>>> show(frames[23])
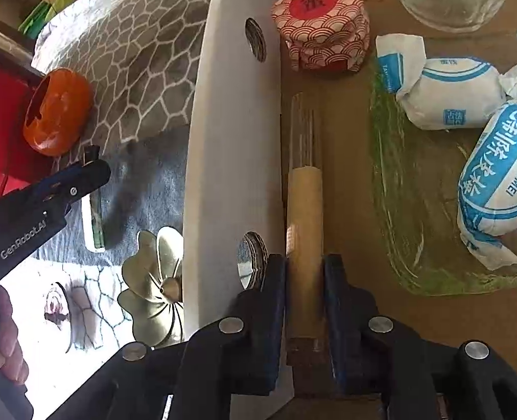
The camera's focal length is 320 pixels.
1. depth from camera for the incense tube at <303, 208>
I'd say 126 mm.
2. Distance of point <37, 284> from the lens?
I'd estimate 284 mm.
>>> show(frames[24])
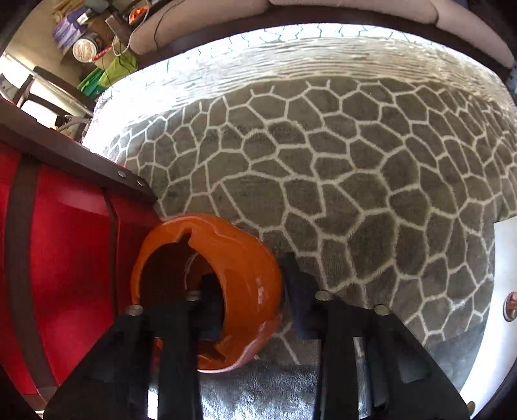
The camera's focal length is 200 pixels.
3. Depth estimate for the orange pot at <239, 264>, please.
I'd say 80 mm.
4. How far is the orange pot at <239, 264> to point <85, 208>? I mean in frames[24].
About 94 mm.
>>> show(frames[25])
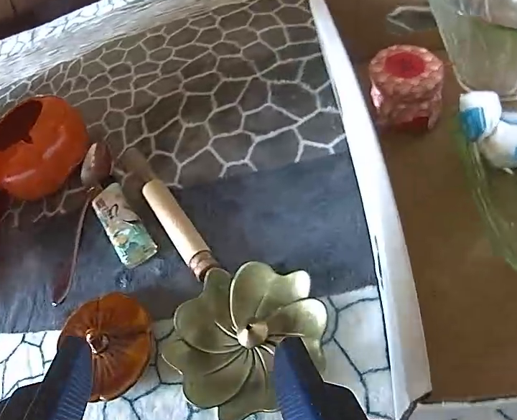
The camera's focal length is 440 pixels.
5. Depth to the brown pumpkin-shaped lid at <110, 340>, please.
I'd estimate 221 mm.
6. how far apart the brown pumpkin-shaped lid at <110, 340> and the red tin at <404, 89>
It's about 212 mm.
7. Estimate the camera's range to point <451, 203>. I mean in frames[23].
Estimated at 112 mm.
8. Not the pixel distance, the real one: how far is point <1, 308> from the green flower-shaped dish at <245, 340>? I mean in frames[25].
They're about 184 mm apart.
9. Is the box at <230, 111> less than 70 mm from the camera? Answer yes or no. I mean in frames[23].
No
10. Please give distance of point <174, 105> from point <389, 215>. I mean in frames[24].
approx 239 mm
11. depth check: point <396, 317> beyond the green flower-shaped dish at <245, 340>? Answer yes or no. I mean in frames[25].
No
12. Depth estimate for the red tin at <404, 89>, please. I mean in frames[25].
Close to 232 mm.
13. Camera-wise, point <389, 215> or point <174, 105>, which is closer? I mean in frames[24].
Looks like point <389, 215>.
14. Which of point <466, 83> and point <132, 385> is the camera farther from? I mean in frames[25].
Point <466, 83> is further.
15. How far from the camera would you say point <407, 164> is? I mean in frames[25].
Close to 251 mm.
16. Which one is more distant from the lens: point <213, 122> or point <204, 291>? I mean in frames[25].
Point <213, 122> is the more distant one.
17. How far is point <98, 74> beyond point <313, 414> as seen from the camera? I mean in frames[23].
Around 182 mm, I think.
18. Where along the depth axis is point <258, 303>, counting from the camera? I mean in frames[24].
About 76 mm from the camera.
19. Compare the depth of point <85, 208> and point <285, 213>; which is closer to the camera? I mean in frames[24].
point <85, 208>
